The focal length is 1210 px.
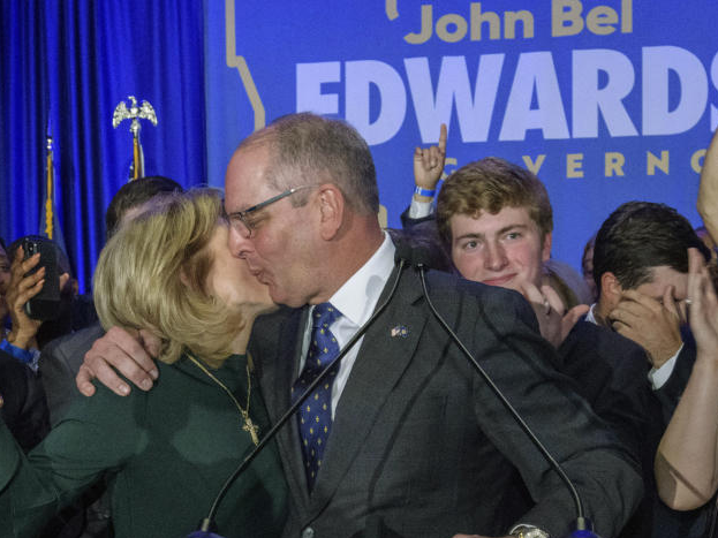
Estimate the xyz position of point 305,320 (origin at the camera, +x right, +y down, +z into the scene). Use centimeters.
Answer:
(-11, 11, 247)

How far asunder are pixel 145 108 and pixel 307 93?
97cm

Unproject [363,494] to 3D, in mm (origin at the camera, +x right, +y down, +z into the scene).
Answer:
(8, 410, 2195)

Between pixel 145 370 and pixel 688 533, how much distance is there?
121 cm

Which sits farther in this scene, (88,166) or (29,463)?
(88,166)

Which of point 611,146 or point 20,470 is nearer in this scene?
point 20,470

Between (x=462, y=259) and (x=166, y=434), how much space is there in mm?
1071

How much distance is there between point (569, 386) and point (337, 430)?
44 centimetres

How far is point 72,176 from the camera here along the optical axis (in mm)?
6730

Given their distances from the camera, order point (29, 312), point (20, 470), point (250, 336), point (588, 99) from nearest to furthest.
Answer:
point (20, 470), point (250, 336), point (29, 312), point (588, 99)

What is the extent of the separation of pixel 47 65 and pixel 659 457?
506 cm

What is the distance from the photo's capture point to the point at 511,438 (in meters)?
2.20

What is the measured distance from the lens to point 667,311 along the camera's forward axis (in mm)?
3232

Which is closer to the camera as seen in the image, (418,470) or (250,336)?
(418,470)

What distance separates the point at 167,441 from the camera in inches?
91.6

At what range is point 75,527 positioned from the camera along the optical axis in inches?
120

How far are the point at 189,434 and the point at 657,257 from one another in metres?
1.51

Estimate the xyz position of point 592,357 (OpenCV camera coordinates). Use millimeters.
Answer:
(562, 213, 2899)

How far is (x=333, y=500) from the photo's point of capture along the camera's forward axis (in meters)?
2.20

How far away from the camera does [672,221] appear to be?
3317 mm

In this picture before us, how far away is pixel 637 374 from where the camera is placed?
2.89 meters

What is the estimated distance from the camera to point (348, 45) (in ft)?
20.0

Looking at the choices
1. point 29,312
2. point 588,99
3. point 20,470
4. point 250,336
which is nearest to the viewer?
point 20,470
